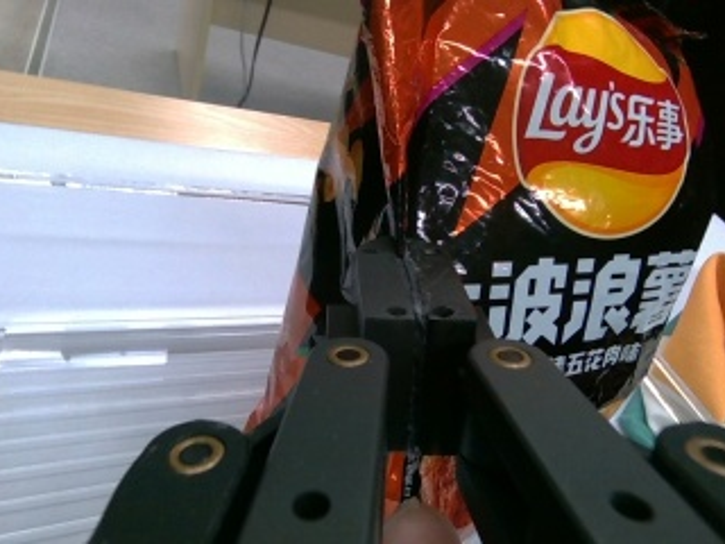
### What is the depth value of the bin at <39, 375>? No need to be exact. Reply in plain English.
The bin at <39, 375> sits 0.19 m from the camera.

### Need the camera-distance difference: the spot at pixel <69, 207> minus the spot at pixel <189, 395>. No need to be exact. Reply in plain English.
The depth of the spot at pixel <69, 207> exceeds that of the spot at pixel <189, 395> by 0.05 m.

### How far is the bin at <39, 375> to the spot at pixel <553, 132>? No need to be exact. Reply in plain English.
The straight-line distance between the bin at <39, 375> and the spot at pixel <553, 132> is 0.21 m.

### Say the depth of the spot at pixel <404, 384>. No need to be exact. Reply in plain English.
From the viewpoint of this photo, the spot at pixel <404, 384> is 0.09 m away.

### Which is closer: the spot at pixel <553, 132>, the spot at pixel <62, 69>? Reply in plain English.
Of the spot at pixel <62, 69> and the spot at pixel <553, 132>, the one nearer the lens is the spot at pixel <553, 132>.

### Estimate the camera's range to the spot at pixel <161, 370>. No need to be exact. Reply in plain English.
Looking through the camera, the spot at pixel <161, 370> is about 0.21 m away.

